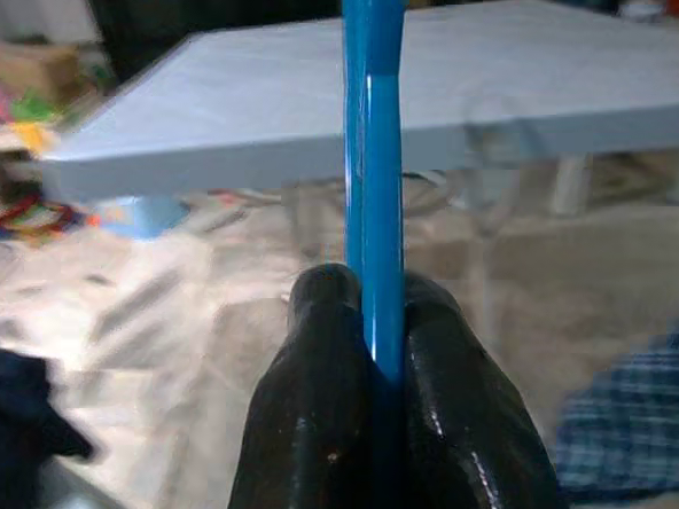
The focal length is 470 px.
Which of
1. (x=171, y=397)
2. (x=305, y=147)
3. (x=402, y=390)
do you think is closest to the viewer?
(x=402, y=390)

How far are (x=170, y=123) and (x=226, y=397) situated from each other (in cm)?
78.6

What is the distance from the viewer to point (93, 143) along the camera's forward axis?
0.390m

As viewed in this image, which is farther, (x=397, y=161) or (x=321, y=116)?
(x=321, y=116)

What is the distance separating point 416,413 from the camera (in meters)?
0.060

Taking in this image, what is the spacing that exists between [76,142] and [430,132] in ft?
0.988

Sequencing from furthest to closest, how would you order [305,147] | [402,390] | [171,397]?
[171,397] > [305,147] > [402,390]

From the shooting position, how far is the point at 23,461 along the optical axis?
352mm

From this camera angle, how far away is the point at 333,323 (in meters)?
0.070

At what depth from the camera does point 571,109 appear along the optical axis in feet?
1.263

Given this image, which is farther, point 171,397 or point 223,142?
point 171,397

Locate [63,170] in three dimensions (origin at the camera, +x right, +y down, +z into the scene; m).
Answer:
(-0.225, -0.069, 0.378)

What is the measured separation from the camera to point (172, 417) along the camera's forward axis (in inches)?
40.24

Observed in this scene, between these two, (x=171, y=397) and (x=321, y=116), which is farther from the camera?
(x=171, y=397)

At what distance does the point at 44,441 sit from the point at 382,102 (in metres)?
0.419

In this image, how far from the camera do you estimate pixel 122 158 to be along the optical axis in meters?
0.378

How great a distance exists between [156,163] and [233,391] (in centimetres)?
79.3

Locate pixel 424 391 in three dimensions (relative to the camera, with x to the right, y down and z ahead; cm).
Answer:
(1.1, 1.8, 6.1)

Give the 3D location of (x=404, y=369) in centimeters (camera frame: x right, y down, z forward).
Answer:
(1.0, 1.7, 6.9)

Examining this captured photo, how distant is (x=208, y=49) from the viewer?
769mm

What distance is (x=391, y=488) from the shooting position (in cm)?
6.4

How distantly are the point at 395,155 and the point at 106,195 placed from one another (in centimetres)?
37.7

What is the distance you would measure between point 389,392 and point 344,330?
11mm
